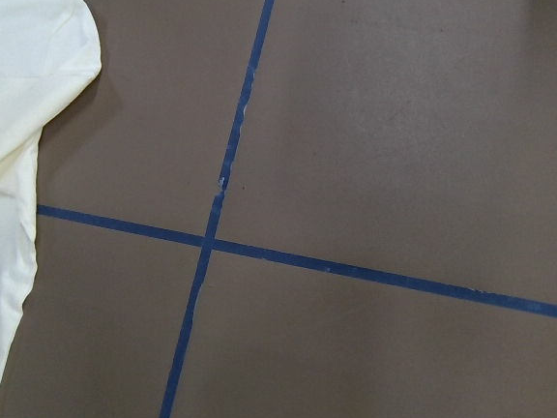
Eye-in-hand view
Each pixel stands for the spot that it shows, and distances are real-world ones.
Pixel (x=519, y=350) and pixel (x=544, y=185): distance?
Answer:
141 mm
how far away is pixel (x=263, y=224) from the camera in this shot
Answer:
409 mm
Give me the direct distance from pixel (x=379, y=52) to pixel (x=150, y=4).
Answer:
251 mm
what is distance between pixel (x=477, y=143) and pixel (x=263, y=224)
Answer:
205 mm
